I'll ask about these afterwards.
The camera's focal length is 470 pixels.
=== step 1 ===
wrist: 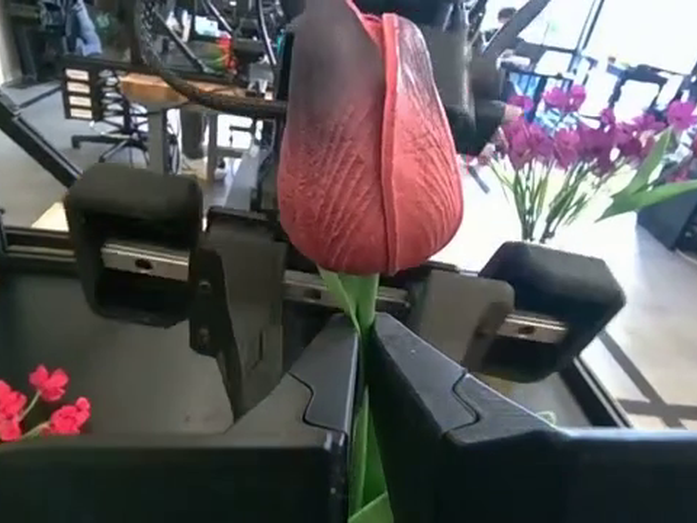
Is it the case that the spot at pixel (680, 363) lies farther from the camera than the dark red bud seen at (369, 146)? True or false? true
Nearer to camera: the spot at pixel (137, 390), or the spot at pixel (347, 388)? the spot at pixel (347, 388)
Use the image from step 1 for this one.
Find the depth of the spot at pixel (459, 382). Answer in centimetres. 7.2 cm
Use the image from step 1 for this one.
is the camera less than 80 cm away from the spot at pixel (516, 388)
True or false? true
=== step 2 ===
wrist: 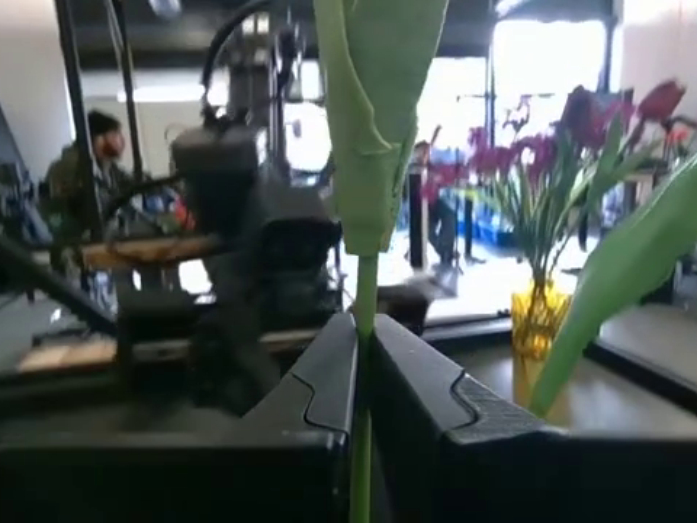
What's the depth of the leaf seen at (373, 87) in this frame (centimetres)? 8.6 cm
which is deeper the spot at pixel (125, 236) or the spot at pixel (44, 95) the spot at pixel (44, 95)
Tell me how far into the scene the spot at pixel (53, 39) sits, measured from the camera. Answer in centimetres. 353.8 cm
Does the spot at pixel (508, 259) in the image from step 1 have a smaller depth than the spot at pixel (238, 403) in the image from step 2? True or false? true
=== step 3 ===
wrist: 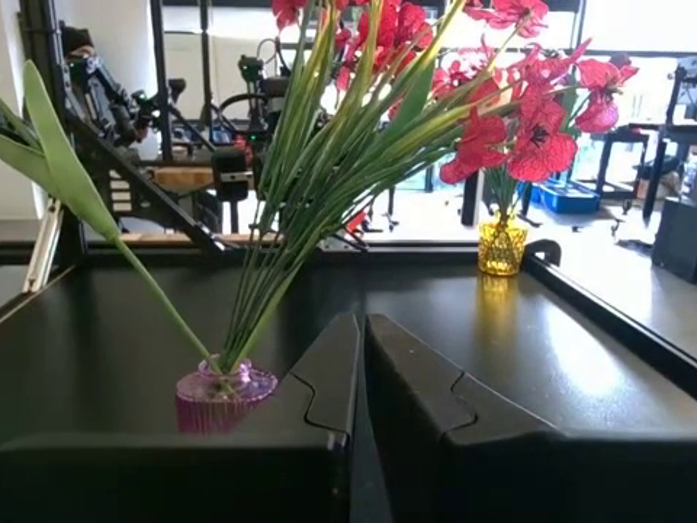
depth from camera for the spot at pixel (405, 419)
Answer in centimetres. 7.3 cm
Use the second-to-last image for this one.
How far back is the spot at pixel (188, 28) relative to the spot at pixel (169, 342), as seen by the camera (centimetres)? 363.6 cm
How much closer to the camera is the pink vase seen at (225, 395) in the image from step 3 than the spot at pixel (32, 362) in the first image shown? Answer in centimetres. 15.5 cm
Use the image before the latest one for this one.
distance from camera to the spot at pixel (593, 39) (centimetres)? 398.7 cm
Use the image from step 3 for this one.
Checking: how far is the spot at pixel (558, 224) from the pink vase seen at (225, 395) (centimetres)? 469.6 cm
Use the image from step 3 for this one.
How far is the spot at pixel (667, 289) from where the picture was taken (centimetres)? 302.4 cm
